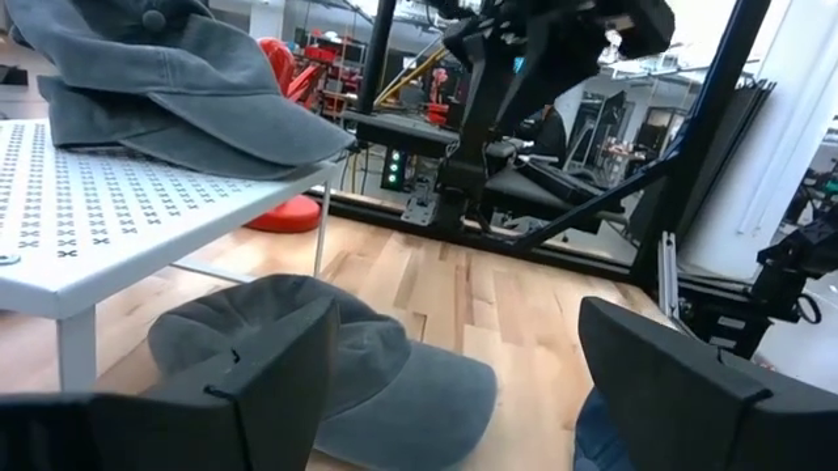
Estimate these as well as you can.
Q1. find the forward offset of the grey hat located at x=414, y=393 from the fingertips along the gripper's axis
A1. 6.3 inches in the pointing direction.

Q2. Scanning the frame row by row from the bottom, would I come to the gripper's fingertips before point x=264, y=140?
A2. Yes.

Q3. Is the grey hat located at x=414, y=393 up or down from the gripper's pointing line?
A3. Go down.

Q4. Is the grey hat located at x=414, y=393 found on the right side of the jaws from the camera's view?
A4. No

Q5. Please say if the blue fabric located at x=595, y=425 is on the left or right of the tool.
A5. Right for the blue fabric located at x=595, y=425.

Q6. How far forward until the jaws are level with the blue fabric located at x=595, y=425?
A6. Roughly 6.1 inches ahead of the tips.

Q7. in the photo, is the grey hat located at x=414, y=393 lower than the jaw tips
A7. Yes.

